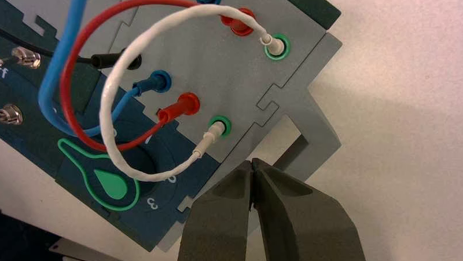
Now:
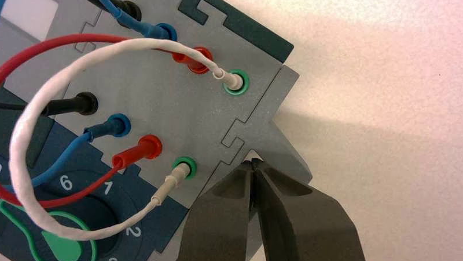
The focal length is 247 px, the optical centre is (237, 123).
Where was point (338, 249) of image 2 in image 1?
on the gripper
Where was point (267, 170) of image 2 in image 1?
on the gripper
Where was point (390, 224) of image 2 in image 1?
[451, 122]
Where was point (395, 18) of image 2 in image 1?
out of view
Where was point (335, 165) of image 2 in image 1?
[398, 52]
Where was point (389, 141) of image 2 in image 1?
out of view
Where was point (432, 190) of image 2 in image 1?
out of view
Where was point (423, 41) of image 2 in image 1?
out of view
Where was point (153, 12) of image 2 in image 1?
out of view
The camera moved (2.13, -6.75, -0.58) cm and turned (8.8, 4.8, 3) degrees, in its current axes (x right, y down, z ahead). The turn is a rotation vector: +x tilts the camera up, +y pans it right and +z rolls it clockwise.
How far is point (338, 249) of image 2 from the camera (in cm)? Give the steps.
In image 1: it moves with the camera, so can't triangulate
Depth: about 7.0 cm
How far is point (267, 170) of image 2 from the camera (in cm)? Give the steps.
In image 1: it moves with the camera, so can't triangulate
Depth: about 11.7 cm
